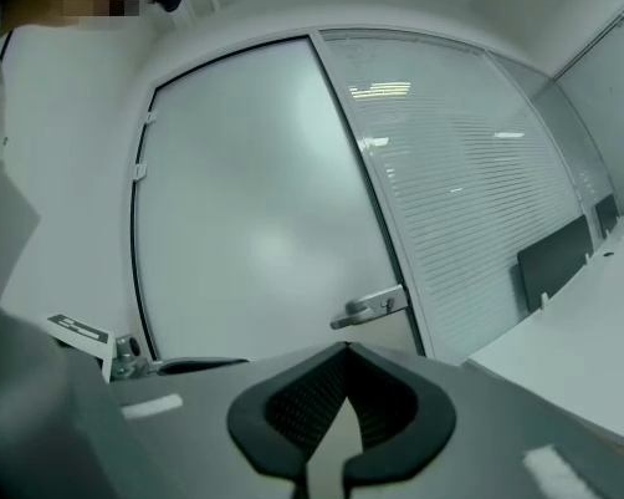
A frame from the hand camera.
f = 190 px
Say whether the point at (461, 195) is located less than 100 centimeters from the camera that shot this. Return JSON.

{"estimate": true}

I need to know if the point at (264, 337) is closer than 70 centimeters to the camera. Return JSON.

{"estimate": true}

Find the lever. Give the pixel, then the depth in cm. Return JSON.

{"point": [372, 306], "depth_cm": 47.7}

